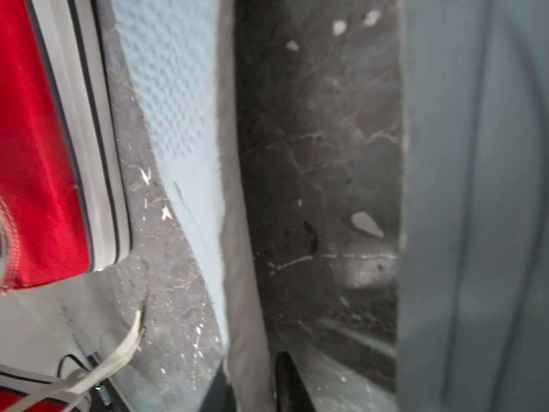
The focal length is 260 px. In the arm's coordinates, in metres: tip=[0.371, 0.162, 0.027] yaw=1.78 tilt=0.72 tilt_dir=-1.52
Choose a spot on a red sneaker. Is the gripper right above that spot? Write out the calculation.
Red sneaker: at (8, 103)
Going straight down, the gripper lands at: (289, 334)
Offset right in the image ≈ -0.136 m
Offset up in the image ≈ 0.084 m
Image right, in the arm's axes = (cos(yaw), sin(yaw)) = (cos(1.78), sin(1.78)) = (-0.208, 0.978)
Image up, in the arm's axes = (-sin(yaw), cos(yaw)) = (-0.978, -0.208)
Move = offset right × image right + offset up × image up = -0.136 × (-0.208, 0.978) + 0.084 × (-0.978, -0.208) = (-0.054, -0.150) m
New position = tip + move = (0.371, 0.162) + (-0.054, -0.150) = (0.317, 0.012) m
Length of the move = √((-0.054)² + (-0.150)²) = 0.159 m
Lined up (within 0.02 m)? 0.159 ≥ 0.02, so no
